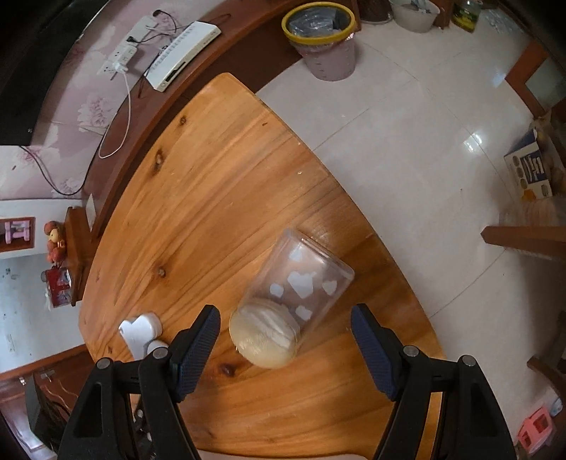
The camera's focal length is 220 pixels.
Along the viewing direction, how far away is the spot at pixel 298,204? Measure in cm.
14.0

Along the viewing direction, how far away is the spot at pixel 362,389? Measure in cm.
13.5

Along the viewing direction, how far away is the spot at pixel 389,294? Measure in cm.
12.6

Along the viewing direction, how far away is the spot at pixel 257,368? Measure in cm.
16.2

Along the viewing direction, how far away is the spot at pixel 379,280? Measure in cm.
12.7

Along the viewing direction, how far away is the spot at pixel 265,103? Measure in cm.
81.3

